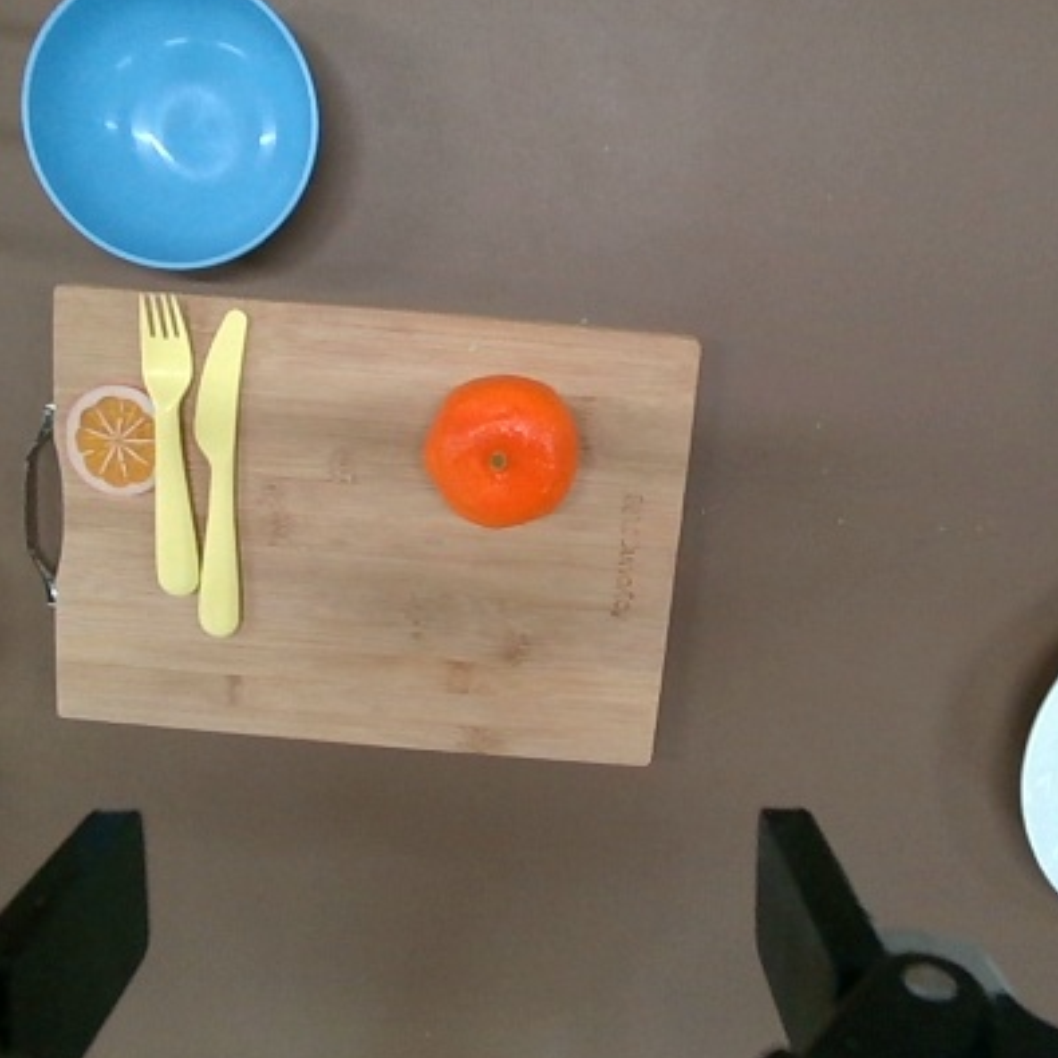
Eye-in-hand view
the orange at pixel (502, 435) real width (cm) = 7
